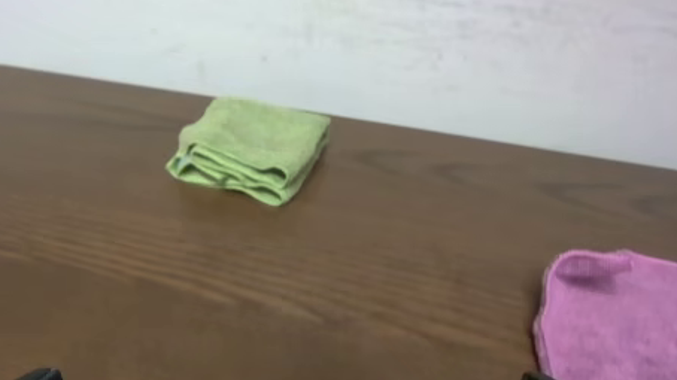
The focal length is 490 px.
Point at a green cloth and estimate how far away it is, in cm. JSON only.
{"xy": [254, 143], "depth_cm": 46.8}
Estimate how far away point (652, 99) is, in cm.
55.1
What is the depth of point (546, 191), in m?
0.499
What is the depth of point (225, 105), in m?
0.532
